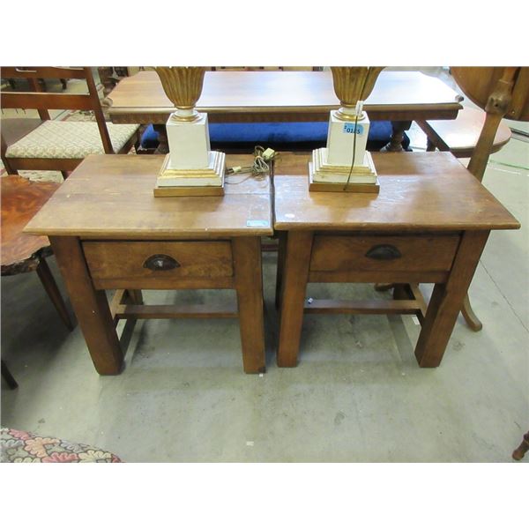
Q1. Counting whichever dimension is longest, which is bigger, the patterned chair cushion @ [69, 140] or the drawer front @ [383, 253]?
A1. the patterned chair cushion

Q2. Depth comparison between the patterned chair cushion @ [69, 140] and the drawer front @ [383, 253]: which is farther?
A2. the patterned chair cushion

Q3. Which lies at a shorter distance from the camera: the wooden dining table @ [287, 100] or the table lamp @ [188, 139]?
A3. the table lamp

